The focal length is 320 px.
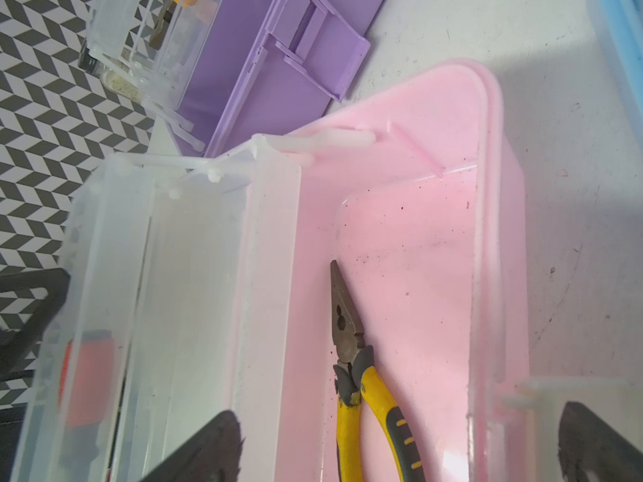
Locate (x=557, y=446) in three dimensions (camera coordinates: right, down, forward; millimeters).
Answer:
(67, 54, 81)

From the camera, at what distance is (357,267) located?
218 mm

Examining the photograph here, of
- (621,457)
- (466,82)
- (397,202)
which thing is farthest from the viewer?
(397,202)

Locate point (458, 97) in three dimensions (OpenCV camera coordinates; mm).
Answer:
(58, -56, 125)

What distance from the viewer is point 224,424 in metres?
0.092

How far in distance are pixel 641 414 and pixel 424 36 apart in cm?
23.2

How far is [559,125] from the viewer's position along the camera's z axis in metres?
0.146

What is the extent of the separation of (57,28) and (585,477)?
79.2 cm

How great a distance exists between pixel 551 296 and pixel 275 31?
0.740 feet

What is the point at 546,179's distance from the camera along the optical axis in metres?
0.146

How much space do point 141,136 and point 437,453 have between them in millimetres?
713

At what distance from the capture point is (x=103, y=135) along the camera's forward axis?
2.085ft

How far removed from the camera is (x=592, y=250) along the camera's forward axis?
12.8 centimetres

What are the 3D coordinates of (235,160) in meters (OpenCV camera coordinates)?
(-0.046, -0.041, 0.181)

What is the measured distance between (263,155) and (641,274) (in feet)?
0.580

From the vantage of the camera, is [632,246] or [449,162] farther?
[449,162]

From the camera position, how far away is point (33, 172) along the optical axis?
600mm

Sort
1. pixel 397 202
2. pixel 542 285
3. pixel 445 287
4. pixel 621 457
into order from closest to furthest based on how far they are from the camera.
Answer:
1. pixel 621 457
2. pixel 542 285
3. pixel 445 287
4. pixel 397 202

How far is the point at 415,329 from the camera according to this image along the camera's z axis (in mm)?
180

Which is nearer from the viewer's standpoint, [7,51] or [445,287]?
[445,287]

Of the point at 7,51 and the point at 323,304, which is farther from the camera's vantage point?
the point at 7,51

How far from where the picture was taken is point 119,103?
25.06 inches
